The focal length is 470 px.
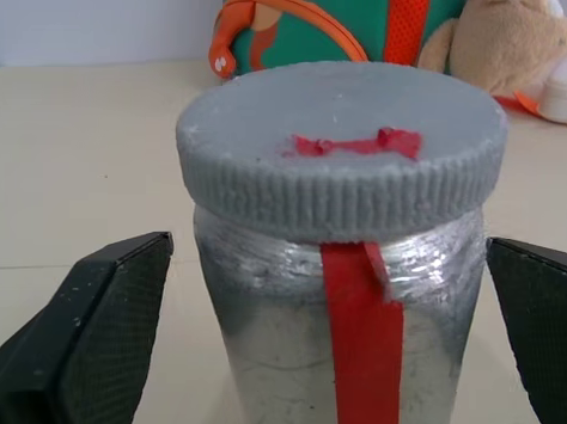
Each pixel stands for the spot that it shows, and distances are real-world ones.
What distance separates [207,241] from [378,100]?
3.5 cm

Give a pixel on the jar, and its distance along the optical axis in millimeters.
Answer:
(334, 327), 65 millimeters

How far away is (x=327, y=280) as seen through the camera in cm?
6.3

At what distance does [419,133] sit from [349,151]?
11 millimetres

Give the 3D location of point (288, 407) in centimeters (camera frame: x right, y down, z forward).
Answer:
(0.1, 3.1, 7.3)

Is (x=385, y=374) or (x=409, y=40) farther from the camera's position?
(x=409, y=40)

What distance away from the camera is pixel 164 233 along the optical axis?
3.75 inches

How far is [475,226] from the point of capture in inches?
2.83

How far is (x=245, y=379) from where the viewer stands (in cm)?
7.8

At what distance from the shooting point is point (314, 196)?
0.192 ft

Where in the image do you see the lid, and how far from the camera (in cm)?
(341, 141), 6.7 cm

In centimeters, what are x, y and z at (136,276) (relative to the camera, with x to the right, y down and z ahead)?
(-2.4, 1.1, 7.9)

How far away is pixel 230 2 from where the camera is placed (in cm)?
41.7

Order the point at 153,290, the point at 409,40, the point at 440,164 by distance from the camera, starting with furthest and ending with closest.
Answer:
1. the point at 409,40
2. the point at 153,290
3. the point at 440,164

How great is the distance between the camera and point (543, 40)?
29.4 centimetres

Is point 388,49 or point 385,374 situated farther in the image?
point 388,49

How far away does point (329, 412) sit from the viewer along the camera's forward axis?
7.0cm

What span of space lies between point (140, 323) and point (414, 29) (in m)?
0.335
